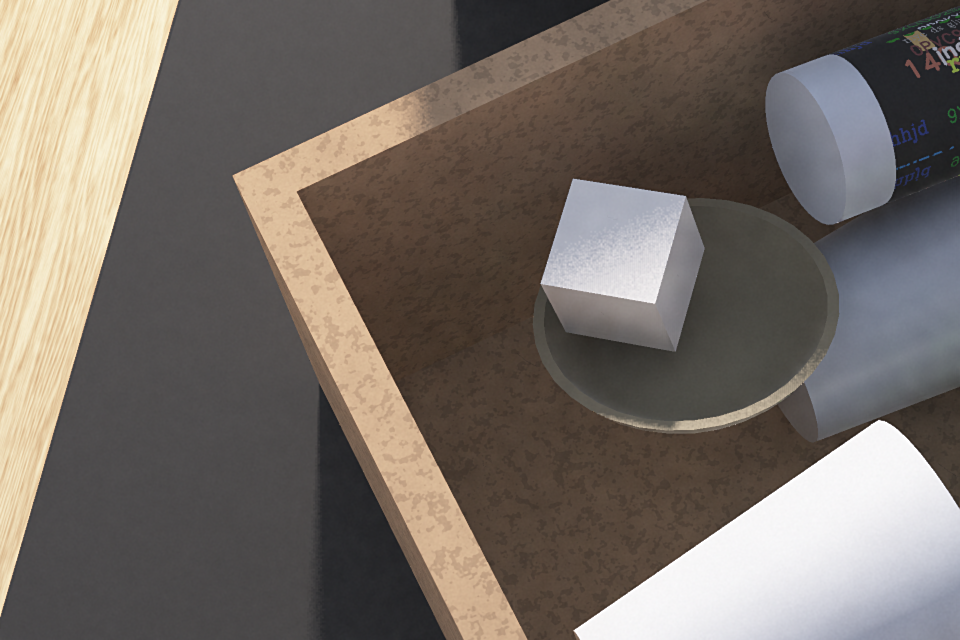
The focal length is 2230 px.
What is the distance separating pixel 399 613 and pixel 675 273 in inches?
5.51

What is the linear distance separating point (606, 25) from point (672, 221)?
0.188 ft

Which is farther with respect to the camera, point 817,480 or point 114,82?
point 114,82

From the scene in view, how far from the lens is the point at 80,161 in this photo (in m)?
1.478

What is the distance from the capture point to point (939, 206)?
616 millimetres

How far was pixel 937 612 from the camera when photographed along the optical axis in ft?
1.640

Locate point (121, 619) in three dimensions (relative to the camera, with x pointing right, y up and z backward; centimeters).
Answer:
(-10.6, -8.8, -65.9)

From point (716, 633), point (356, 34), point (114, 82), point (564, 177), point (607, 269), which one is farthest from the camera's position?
point (114, 82)

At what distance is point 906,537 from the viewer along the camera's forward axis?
19.84 inches

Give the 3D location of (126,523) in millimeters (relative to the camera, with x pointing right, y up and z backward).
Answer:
(-107, -61, -674)

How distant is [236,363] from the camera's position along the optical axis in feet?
2.283

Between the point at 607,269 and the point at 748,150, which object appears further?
the point at 748,150

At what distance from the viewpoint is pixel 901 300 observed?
0.607 metres

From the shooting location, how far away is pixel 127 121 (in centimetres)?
148.8

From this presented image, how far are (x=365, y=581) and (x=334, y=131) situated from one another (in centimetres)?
14.4

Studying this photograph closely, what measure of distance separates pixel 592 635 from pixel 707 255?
0.456ft

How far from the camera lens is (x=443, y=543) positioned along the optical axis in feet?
1.728
